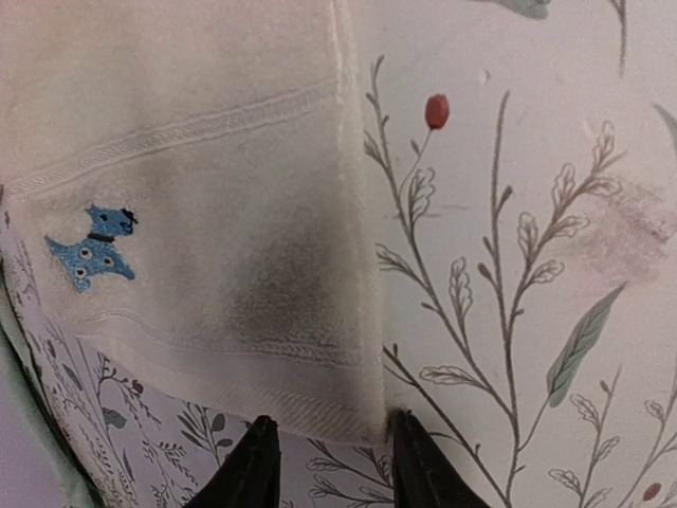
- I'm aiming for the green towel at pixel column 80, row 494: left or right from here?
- left
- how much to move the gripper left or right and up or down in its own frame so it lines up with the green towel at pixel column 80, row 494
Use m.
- left 0.247 m and down 0.228 m
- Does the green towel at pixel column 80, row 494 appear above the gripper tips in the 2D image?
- no
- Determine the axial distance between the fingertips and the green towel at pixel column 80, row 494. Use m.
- around 0.044 m
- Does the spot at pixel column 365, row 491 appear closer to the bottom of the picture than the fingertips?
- yes
